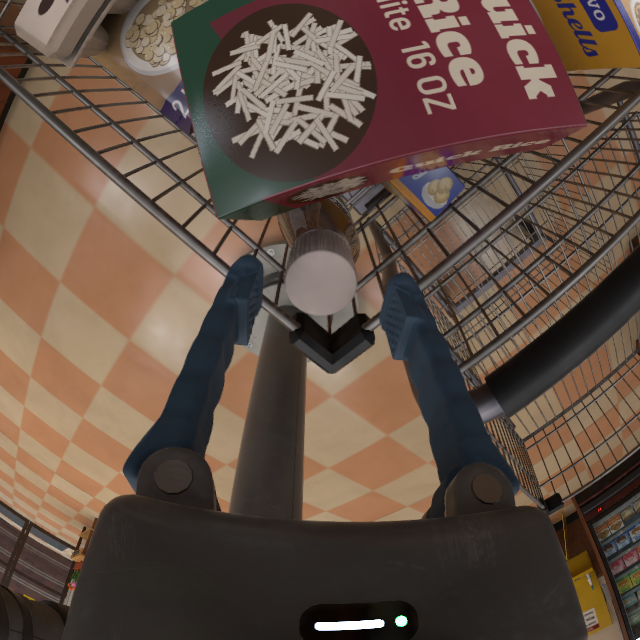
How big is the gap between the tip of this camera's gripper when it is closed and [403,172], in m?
0.089

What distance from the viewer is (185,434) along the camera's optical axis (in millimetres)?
78

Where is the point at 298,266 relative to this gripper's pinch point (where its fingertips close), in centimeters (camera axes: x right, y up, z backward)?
(-1.4, 1.5, -0.6)

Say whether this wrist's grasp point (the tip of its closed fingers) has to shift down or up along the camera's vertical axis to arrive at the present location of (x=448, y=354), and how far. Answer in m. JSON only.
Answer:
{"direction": "down", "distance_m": 0.028}

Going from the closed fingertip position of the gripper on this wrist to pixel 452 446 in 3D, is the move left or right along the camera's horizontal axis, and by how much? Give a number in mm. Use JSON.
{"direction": "right", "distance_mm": 39}

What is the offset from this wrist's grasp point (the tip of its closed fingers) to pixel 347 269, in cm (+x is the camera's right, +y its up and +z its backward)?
(1.3, 1.3, -0.7)

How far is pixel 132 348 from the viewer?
1.439 m

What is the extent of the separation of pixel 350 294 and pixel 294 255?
3.9cm

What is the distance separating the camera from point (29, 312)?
132.0 centimetres

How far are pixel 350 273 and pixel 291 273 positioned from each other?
0.108 ft

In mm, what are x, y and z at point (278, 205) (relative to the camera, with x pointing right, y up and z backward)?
(-24, 67, -187)

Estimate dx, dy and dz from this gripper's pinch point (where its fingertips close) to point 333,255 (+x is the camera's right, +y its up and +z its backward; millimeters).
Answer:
(5, 20, -3)

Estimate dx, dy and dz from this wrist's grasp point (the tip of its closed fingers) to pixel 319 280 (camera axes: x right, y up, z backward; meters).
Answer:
(-0.002, 0.007, -0.011)

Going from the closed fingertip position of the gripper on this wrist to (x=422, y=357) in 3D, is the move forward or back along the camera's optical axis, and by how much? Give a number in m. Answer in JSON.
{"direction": "back", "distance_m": 0.047}

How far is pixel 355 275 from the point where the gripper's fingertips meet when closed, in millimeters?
23

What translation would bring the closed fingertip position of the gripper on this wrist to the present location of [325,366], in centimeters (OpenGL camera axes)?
(0.2, -5.1, -8.0)

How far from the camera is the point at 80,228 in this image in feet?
3.653

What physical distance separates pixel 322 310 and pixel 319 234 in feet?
0.156

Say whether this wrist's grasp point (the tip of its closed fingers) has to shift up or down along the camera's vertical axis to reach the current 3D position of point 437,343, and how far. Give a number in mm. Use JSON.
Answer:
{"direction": "down", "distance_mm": 24}

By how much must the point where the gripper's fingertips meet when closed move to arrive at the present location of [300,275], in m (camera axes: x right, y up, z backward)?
(-0.013, 0.010, -0.009)
